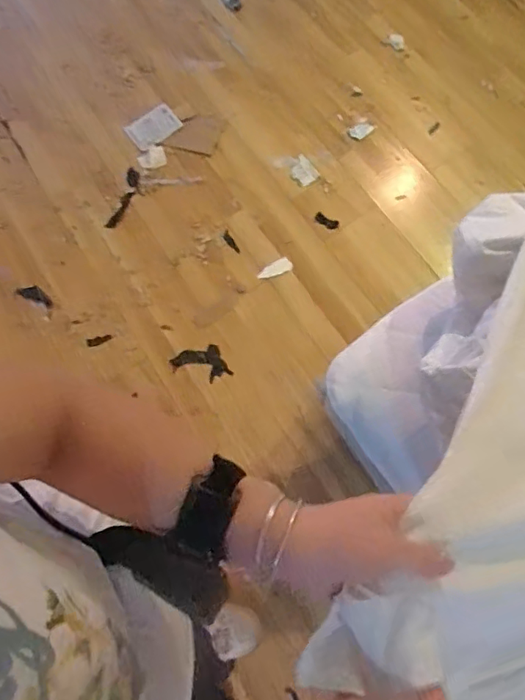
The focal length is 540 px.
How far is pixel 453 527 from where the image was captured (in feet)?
1.32

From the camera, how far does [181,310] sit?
1.54 metres

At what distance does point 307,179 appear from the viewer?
164.9 cm

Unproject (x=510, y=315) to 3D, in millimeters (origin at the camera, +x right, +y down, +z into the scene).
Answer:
(261, -38, 546)

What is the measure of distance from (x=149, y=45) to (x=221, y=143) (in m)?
0.43

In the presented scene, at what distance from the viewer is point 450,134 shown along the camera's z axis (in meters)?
1.70

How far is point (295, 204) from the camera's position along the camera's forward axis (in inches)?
63.97

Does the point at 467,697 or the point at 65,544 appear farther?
the point at 467,697

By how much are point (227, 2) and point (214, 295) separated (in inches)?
44.56

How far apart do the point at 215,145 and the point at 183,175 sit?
14.6cm

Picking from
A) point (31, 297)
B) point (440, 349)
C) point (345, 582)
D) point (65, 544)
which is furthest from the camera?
point (31, 297)

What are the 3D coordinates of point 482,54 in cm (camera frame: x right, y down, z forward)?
(77.1, -103.6, 174.9)

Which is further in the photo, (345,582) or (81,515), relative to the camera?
(81,515)

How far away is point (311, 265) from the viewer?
1.58 metres

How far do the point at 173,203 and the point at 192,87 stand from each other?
446mm

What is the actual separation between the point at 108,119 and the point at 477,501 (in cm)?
160.6

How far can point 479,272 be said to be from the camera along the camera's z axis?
2.574ft

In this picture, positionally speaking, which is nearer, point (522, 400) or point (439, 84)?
point (522, 400)

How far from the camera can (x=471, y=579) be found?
16.61 inches

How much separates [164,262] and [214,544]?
4.099 feet

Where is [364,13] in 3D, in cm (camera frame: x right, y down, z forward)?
(37.0, -122.1, 182.3)

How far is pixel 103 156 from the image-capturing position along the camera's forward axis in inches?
63.04

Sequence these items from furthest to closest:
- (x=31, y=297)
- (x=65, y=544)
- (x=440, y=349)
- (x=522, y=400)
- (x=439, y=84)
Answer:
(x=439, y=84) > (x=31, y=297) > (x=440, y=349) > (x=522, y=400) > (x=65, y=544)
